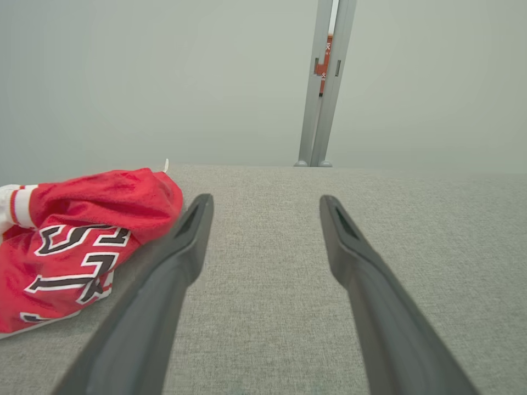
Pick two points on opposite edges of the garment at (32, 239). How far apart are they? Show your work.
True size ≈ 9.9 cm
Endpoints: (15, 185), (57, 319)
Size in the image = sqrt((57 - 15)^2 + (319 - 185)^2) = 140 px
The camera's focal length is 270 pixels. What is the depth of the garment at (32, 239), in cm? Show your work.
Distance from the camera = focal length * true size / size in the image = 270 * 9.9 / 140 = 19.1 cm
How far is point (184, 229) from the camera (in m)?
0.087
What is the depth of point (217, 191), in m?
0.345
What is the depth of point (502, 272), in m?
0.243
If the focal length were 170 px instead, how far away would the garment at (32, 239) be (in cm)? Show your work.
Distance from the camera = focal length * true size / size in the image = 170 * 9.9 / 140 = 12.0 cm
